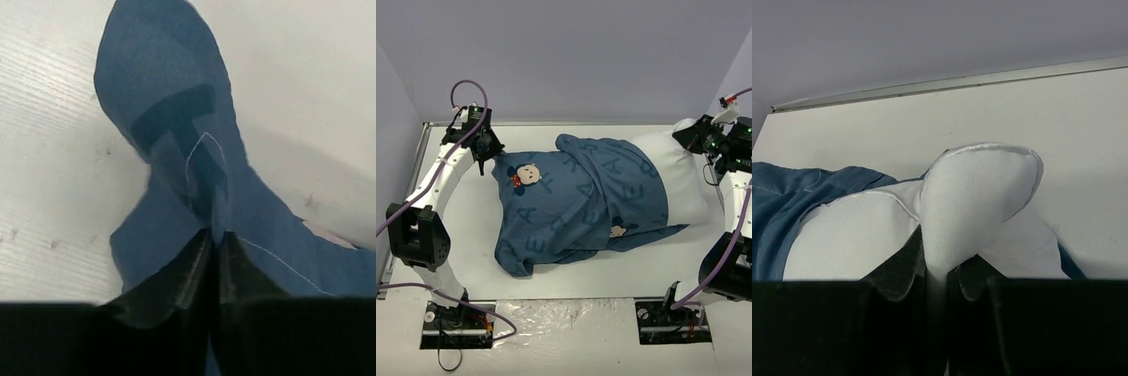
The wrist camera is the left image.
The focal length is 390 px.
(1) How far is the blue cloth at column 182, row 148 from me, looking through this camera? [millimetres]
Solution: approx. 166 millimetres
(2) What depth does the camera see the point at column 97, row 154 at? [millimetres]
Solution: approx. 316 millimetres
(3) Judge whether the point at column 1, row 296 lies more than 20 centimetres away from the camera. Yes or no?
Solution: yes
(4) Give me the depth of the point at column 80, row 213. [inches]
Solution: approx. 13 inches
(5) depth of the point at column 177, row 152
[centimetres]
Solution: approx. 17 centimetres
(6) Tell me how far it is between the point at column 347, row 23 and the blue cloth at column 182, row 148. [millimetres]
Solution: approx. 274 millimetres
